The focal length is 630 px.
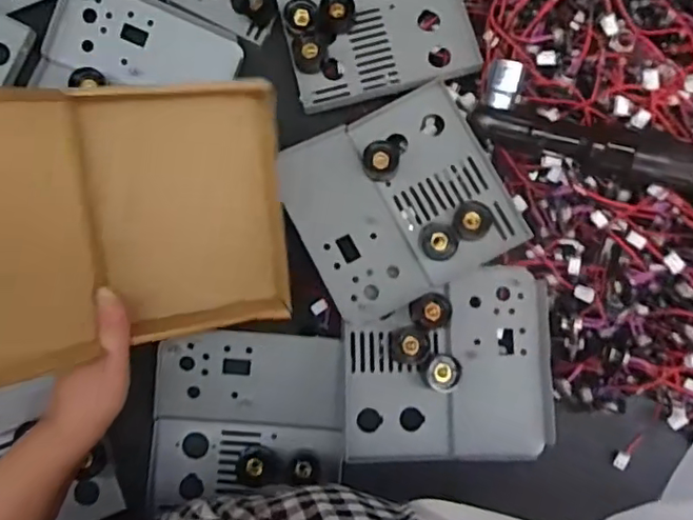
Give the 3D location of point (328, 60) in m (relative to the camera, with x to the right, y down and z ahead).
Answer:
(-0.016, -0.174, 0.549)

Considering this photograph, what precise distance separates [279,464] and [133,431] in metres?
0.126

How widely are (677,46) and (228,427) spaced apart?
496 mm

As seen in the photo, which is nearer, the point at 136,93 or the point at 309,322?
the point at 136,93

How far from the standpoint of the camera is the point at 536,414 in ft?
1.729

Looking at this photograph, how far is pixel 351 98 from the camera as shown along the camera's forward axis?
0.542 metres

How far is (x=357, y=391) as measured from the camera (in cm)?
51.8

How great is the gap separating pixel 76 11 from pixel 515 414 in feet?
1.643

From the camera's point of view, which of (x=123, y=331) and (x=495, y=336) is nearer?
(x=123, y=331)

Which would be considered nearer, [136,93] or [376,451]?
[136,93]

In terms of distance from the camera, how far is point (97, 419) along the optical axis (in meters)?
0.424

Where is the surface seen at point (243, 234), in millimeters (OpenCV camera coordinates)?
(-76, -19, 466)

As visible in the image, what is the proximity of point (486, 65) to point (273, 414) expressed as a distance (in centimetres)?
35.0

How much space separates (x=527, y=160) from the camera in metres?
0.537

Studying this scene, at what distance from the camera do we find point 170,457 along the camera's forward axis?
53.6 centimetres

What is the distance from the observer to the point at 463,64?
54.1 cm

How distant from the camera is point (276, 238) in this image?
47.5 cm

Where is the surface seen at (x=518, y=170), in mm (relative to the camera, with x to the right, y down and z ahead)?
(148, -78, 542)

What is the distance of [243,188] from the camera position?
1.492ft

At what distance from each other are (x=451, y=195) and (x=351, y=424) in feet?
0.683

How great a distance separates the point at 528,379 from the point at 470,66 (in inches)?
10.63
